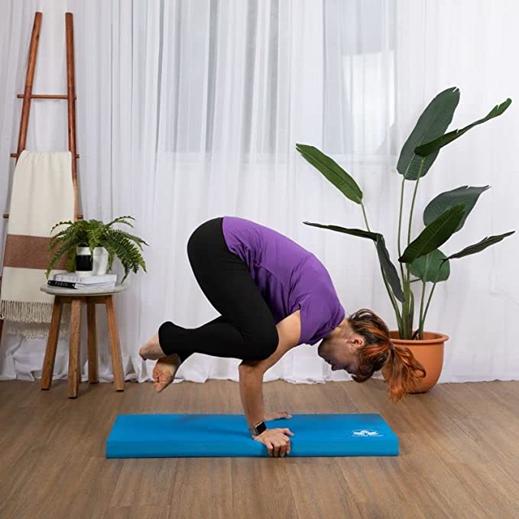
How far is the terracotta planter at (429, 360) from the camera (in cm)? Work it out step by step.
Opposite edges: (424, 331), (424, 392)
Actual span ≈ 28.3 cm
Span in the image = 392 - 331 = 61 px
Focal length ≈ 780 px
Distance from the camera = focal length · actual span / span in the image = 780 · 28.3 / 61 = 361.9 cm
